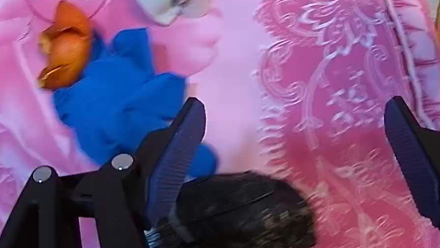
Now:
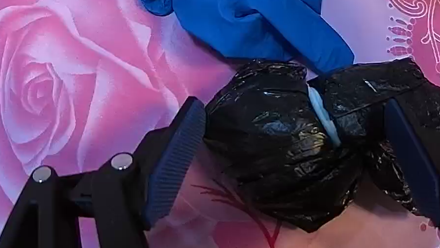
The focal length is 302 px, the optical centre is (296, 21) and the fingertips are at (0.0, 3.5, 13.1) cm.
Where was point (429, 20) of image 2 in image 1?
[306, 104]
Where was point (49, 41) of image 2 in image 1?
[8, 151]
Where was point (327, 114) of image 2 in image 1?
[179, 221]
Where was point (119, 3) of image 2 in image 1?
[46, 119]
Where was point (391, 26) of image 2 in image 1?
[263, 117]
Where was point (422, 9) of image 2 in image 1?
[299, 93]
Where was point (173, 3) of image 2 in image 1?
[74, 125]
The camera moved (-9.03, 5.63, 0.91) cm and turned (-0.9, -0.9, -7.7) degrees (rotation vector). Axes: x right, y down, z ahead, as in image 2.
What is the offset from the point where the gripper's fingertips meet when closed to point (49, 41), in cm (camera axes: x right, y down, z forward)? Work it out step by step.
Match in image 1: (8, 151)
Lens distortion: too large to triangulate
Depth ~ 12.9 cm
Right of the camera ~ -14.1 cm
Down from the camera ~ 1.2 cm
Offset = (right, down, depth) - fingertips = (-14.1, 1.2, 12.9) - (0.0, 3.5, 13.1) = (-14.1, -2.3, -0.2) cm
If I closed now, would that point be between the fingertips? no
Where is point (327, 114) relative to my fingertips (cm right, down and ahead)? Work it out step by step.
Match in image 1: (179, 221)
Lens distortion: too large to triangulate
Depth ~ 11.1 cm
Right of the camera = (x - centre x) * depth / focal length = (327 - 296) * 11.1 / 302 = 1.1 cm
Down from the camera = (y - centre y) * depth / focal length = (114 - 21) * 11.1 / 302 = 3.4 cm
Offset = (right, down, depth) - fingertips = (1.1, 3.4, 11.1) - (0.0, 3.5, 13.1) = (1.1, -0.1, -2.0) cm
If I closed now, would that point be between the fingertips? yes
